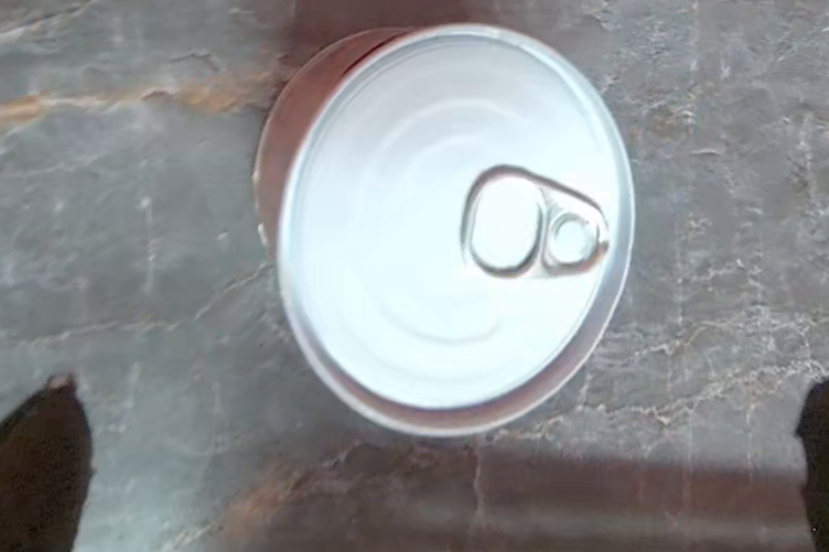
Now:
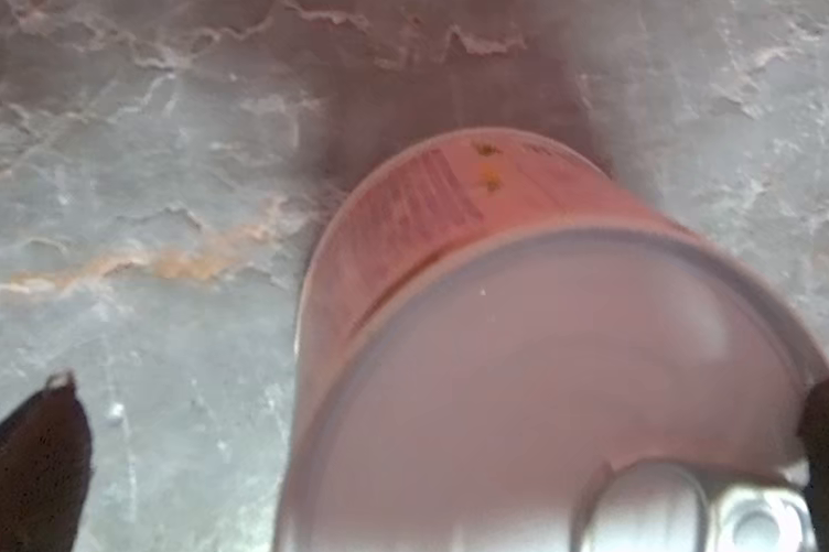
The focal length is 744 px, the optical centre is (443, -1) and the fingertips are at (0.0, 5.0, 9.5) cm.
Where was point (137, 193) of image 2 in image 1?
[173, 39]
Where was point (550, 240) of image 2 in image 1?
[464, 37]
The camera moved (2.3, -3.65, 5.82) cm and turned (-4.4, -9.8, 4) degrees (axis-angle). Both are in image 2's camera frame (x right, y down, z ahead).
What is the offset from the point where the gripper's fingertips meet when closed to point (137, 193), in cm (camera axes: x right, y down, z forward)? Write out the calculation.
Match in image 1: (173, 39)
Lens distortion: small
Without the rotation = (173, 39) rotated by (4.4, 9.8, -4) degrees = (311, -5)
Shift in y = -5 - 193 = -198 px
Pixels from centre = -5 - (-1) = -4 px
Depth = (focal length * move down - pixels from centre * move ahead) / shift = (744 * (-3.65) - (-4) * 5.82) / (-198) = (-2715.6 - (-23.28)) / (-198) = -2692.32 / (-198) = 13.6 cm
Right of the camera: about -5.6 cm
Down from the camera: about 3.3 cm
Offset = (right, down, depth) - fingertips = (-5.6, 3.3, 13.6) - (0.0, 5.0, 9.5) = (-5.6, -1.7, 4.1) cm
Would closing now pinch that exact spot? no
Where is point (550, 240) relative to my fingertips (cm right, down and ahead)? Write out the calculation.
Match in image 1: (464, 37)
Lens distortion: small
Without the rotation = (464, 37) rotated by (4.4, 9.8, -4) degrees = (594, -26)
Shift in y = -26 - 240 = -266 px
Pixels from centre = -26 - (-1) = -25 px
Depth = (focal length * move down - pixels from centre * move ahead) / shift = (744 * (-3.65) - (-25) * 5.82) / (-266) = (-2715.6 - (-145.5)) / (-266) = -2570.1 / (-266) = 9.7 cm
Right of the camera: about 1.4 cm
Down from the camera: about 2.9 cm
Offset = (right, down, depth) - fingertips = (1.4, 2.9, 9.7) - (0.0, 5.0, 9.5) = (1.4, -2.1, 0.2) cm
Would closing now pinch that exact spot? no
